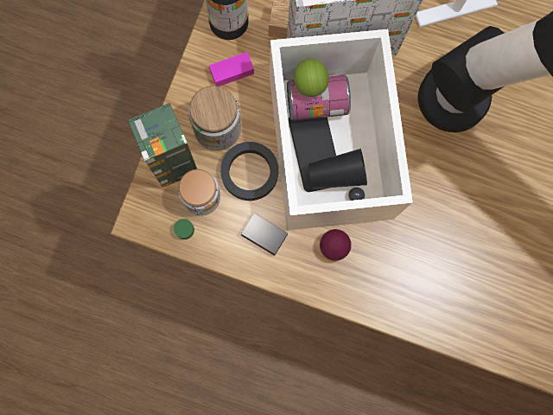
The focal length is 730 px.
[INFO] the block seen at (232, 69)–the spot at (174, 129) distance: 0.26 meters.
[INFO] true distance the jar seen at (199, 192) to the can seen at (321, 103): 0.27 meters.
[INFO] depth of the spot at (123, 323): 1.90 meters.
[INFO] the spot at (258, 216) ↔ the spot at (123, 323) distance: 0.75 meters.
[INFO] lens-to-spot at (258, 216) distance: 1.32 meters.
